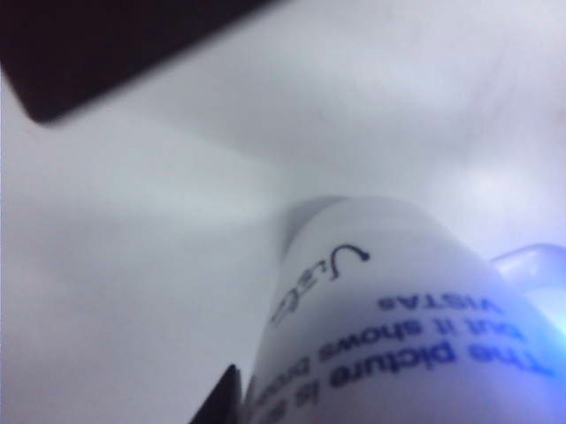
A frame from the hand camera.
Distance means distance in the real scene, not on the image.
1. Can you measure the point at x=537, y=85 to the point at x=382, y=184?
Around 7.7cm
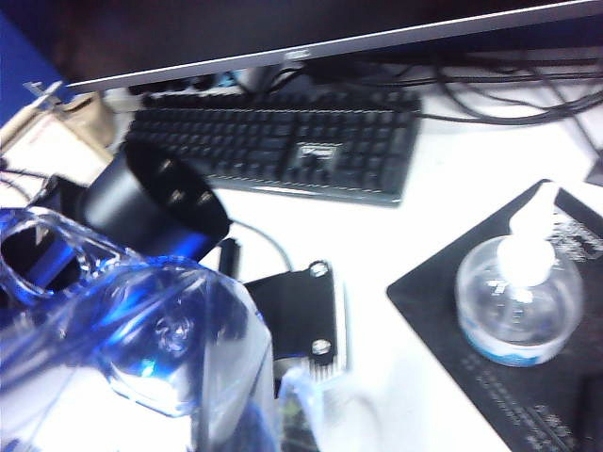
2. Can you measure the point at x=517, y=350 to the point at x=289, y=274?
Around 19.2cm
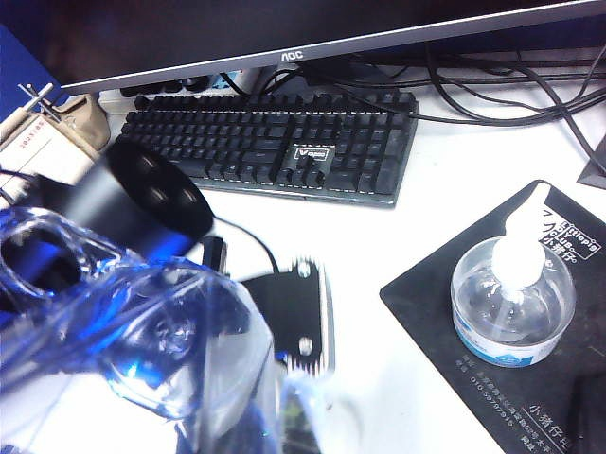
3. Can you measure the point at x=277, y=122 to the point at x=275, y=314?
Around 35.1cm
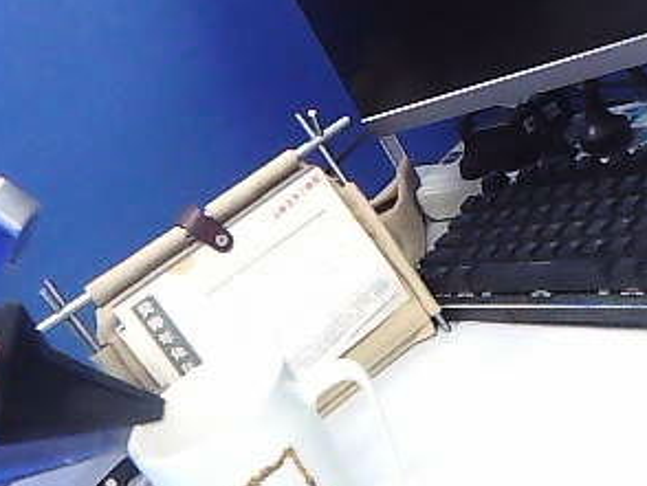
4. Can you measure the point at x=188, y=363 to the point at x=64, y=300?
Around 18.7cm
